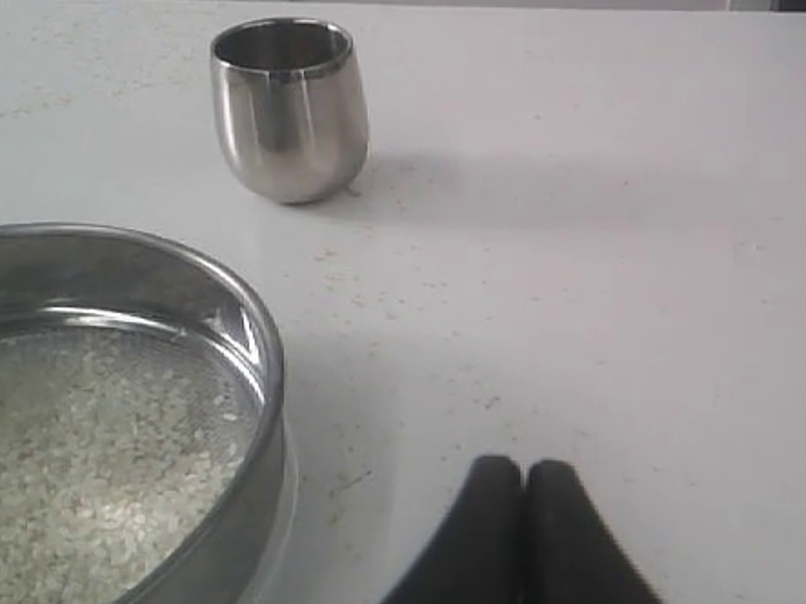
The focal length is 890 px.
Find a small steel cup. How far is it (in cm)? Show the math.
Pixel: (284, 75)
Endpoints: (279, 19), (301, 203)
Size in the image = √((301 − 279)² + (203 − 19)²) = 185 px
True size ≈ 9.6 cm
Depth = focal length × true size / size in the image = 890 × 9.6 / 185 = 46.2 cm
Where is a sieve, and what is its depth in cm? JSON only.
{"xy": [115, 362], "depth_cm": 37.1}
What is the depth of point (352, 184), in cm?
49.2
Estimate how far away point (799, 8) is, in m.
0.907
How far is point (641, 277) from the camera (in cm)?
42.7
